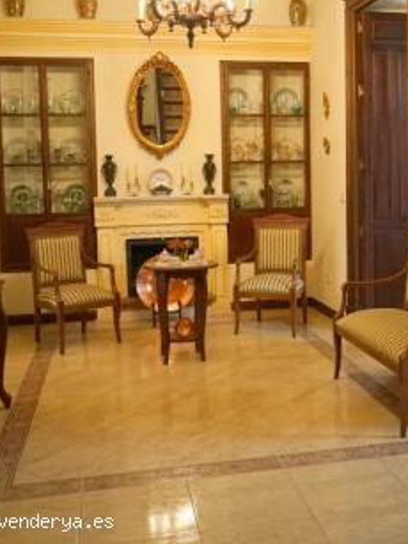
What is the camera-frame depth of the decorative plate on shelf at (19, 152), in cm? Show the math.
Edge pixels: (3, 150), (40, 150)
Physical size parallel to the image plane ≈ 35.4 cm
Apparent size = 40 − 3 = 37 px
Focal length ≈ 640 px
Depth = focal length × physical size ÷ apparent size = 640 × 35.4 ÷ 37 = 612.3 cm
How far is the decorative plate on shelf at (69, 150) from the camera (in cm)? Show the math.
Edge pixels: (51, 151), (87, 151)
Physical size parallel to the image plane ≈ 34.5 cm
Apparent size = 87 − 51 = 36 px
Depth = focal length × physical size ÷ apparent size = 640 × 34.5 ÷ 36 = 613.3 cm
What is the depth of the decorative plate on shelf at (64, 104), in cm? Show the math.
Edge pixels: (48, 103), (83, 103)
Physical size parallel to the image plane ≈ 33.2 cm
Apparent size = 83 − 48 = 35 px
Depth = focal length × physical size ÷ apparent size = 640 × 33.2 ÷ 35 = 607.1 cm
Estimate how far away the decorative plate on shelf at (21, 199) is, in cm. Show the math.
Edge pixels: (6, 200), (39, 200)
Physical size parallel to the image plane ≈ 31.7 cm
Apparent size = 39 − 6 = 33 px
Depth = focal length × physical size ÷ apparent size = 640 × 31.7 ÷ 33 = 614.8 cm
